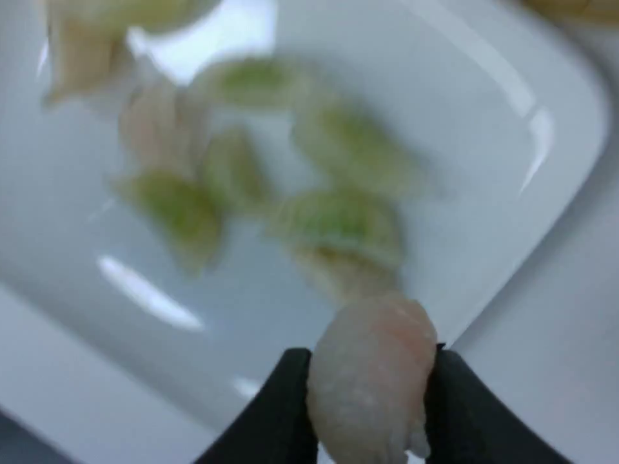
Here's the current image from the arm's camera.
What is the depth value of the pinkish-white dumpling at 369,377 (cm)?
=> Maybe 9.7 centimeters.
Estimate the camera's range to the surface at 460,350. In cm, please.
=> Its depth is about 24.1 centimeters.
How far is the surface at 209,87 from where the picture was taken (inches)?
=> Somewhere near 9.5 inches.
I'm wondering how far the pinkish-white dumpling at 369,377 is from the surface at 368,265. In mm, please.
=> Approximately 139 millimeters.
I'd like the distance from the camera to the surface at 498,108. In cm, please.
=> It's about 21.5 centimeters away.
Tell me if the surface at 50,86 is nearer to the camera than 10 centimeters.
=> No.
